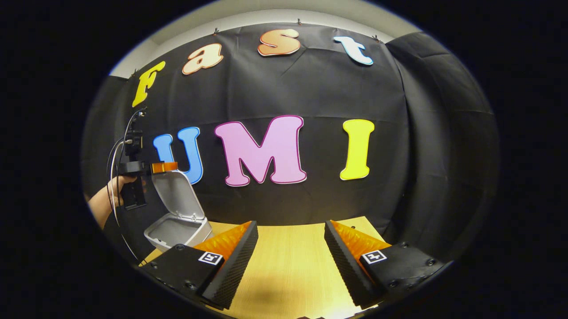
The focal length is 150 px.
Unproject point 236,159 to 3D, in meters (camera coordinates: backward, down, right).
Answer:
(-0.556, -0.021, -0.207)

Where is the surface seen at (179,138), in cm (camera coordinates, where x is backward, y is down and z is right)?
(-50.9, -13.1, -49.5)

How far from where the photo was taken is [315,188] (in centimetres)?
61.3

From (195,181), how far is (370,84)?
100.1cm

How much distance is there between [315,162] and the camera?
22.80 inches

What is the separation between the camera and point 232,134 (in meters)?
0.52

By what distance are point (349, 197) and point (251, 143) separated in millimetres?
540

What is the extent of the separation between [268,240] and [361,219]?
0.52 metres

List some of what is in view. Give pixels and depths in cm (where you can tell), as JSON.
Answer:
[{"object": "black cloth wall", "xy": [399, 146], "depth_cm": 58.0}, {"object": "white garbage bin", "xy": [177, 230]}, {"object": "bare wooden table", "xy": [288, 266], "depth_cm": 40.1}]

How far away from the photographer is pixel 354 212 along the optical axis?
0.67 m

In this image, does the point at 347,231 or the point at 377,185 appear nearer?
the point at 347,231

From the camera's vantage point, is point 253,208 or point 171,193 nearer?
point 171,193

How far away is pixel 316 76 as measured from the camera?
0.48 metres

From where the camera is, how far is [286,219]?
0.66m

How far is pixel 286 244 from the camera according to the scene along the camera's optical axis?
0.54m

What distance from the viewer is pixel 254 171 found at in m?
0.57

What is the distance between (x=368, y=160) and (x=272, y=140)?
0.45m

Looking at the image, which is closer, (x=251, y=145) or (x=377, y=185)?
(x=251, y=145)
